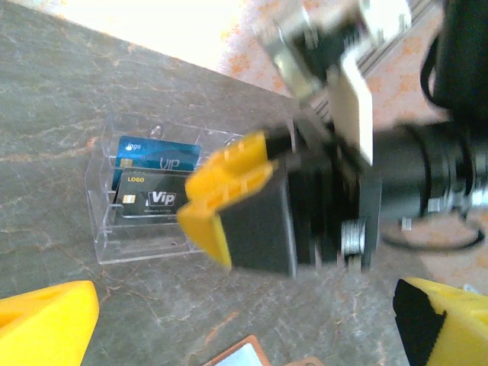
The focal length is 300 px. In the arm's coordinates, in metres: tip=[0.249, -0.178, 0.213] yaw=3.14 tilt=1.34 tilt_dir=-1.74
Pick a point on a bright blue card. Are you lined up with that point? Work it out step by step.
Bright blue card: pixel (158, 152)
Spot straight below the gripper: below the image
Offset right in the image ≈ -0.023 m
Offset up in the image ≈ 0.190 m
Image right, in the arm's axes = (cos(yaw), sin(yaw)) = (cos(3.14), sin(3.14)) = (-1.000, 0.002)
Image up, in the arm's axes = (-sin(yaw), cos(yaw)) = (-0.002, -1.000)
Move = offset right · image right + offset up · image up = -0.023 · (-1.000, 0.002) + 0.190 · (-0.002, -1.000) = (0.023, -0.190) m
New position = tip + move = (0.249, -0.178) + (0.023, -0.190) = (0.272, -0.368) m
Length of the move = √(0.023² + (-0.190)²) = 0.191 m
Lined up (within 0.02 m)? 0.191 ≥ 0.02, so no
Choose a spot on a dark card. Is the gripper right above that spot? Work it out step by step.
Dark card: pixel (152, 199)
Spot straight below the gripper: below the image
Offset right in the image ≈ -0.010 m
Offset up in the image ≈ 0.162 m
Image right, in the arm's axes = (cos(yaw), sin(yaw)) = (cos(3.14), sin(3.14)) = (-1.000, 0.002)
Image up, in the arm's axes = (-sin(yaw), cos(yaw)) = (-0.002, -1.000)
Move = offset right · image right + offset up · image up = -0.010 · (-1.000, 0.002) + 0.162 · (-0.002, -1.000) = (0.010, -0.162) m
New position = tip + move = (0.249, -0.178) + (0.010, -0.162) = (0.259, -0.340) m
Length of the move = √(0.010² + (-0.162)²) = 0.162 m
Lined up (within 0.02 m)? 0.162 ≥ 0.02, so no
